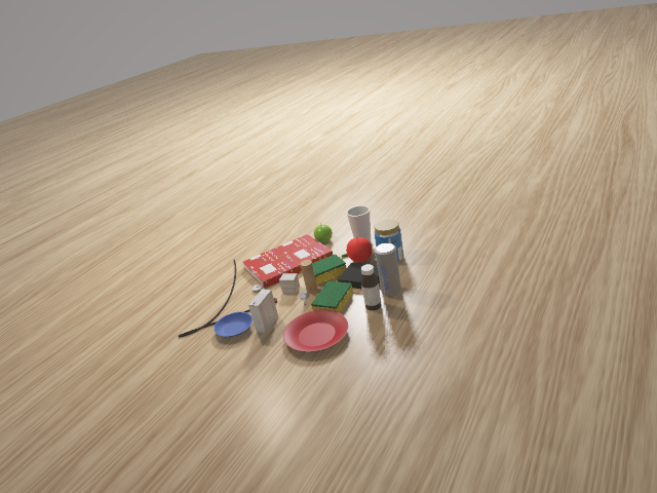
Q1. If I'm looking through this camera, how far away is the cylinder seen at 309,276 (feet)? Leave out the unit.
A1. 4.7

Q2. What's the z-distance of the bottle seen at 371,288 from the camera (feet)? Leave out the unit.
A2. 4.3

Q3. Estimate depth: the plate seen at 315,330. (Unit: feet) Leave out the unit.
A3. 4.3

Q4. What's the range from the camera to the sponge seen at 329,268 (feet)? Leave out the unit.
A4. 4.9

